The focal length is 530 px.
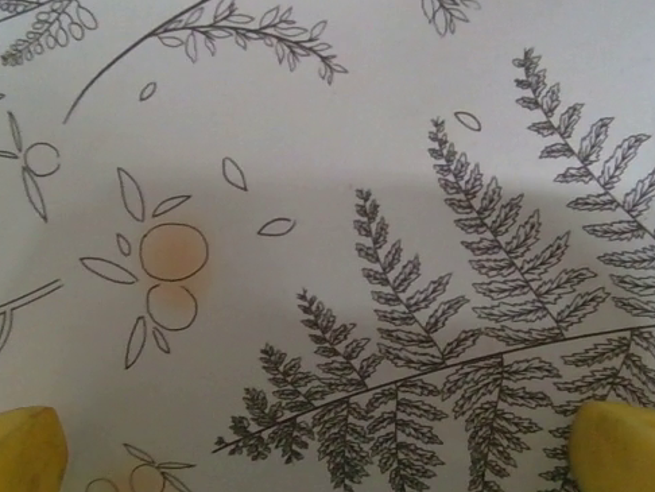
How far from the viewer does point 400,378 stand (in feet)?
0.314

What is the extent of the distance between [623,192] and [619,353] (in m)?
0.029

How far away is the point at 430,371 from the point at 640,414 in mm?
33

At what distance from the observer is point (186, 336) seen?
96 mm

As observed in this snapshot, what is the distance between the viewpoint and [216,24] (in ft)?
0.308

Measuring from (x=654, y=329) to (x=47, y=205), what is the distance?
0.112 metres

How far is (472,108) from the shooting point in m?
0.093

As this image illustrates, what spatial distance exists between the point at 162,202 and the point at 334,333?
0.040 m

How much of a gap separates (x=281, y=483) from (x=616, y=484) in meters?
0.057

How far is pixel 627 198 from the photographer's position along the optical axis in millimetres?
93

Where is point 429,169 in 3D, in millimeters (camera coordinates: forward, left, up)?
(94, -18, 14)

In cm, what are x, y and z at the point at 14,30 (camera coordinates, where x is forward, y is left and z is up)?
(9.5, 5.9, 4.0)

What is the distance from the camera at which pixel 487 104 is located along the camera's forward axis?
3.67 inches

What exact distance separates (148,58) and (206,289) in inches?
1.72

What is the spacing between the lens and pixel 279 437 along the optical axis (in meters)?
0.097

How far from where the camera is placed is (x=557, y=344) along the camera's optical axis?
0.311 ft

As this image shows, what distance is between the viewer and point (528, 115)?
9.3 cm

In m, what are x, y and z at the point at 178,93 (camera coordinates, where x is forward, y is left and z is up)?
(0.095, 0.027, 0.028)
